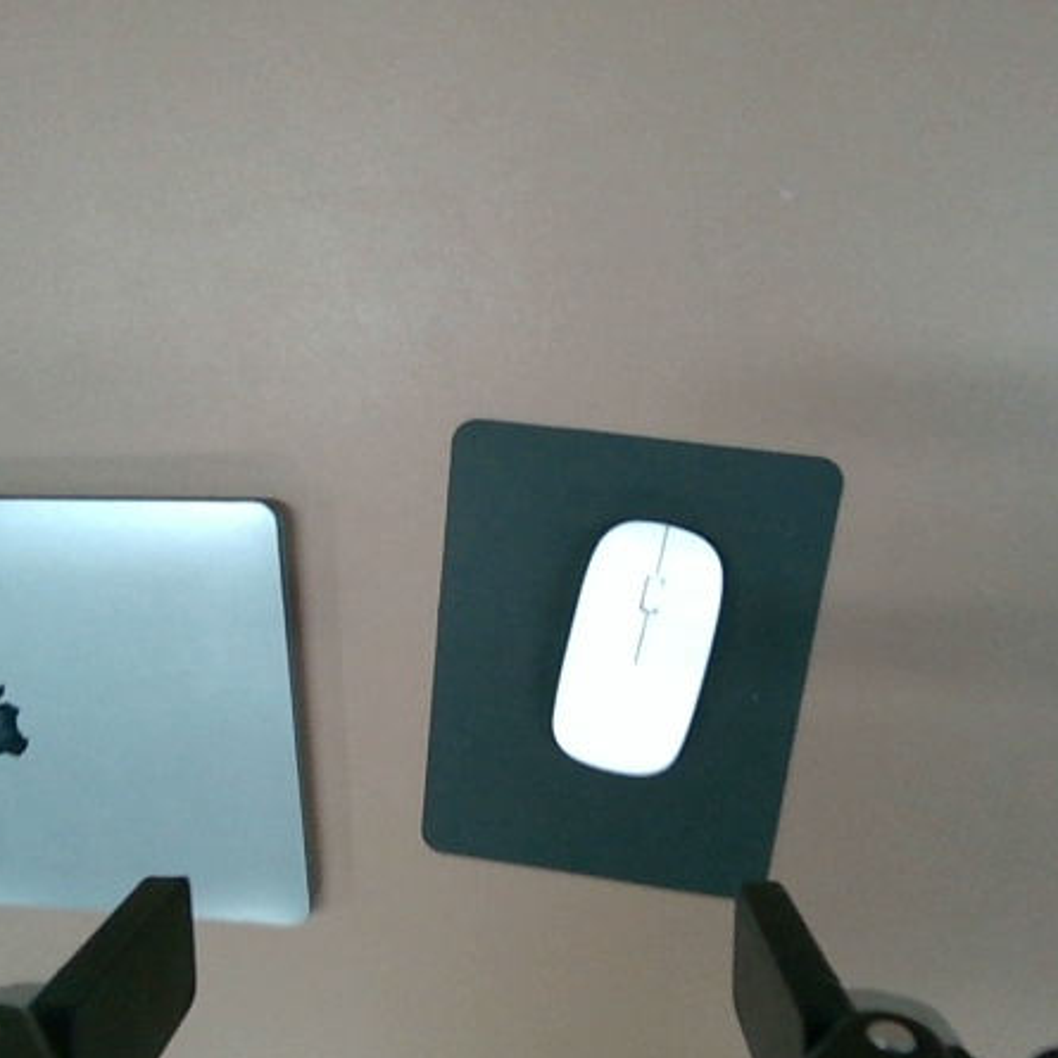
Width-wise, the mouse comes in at 58 millimeters.
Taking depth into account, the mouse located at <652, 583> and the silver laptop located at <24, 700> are 305 millimeters apart.
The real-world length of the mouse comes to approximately 113 millimeters.
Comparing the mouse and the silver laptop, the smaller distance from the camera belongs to the mouse.
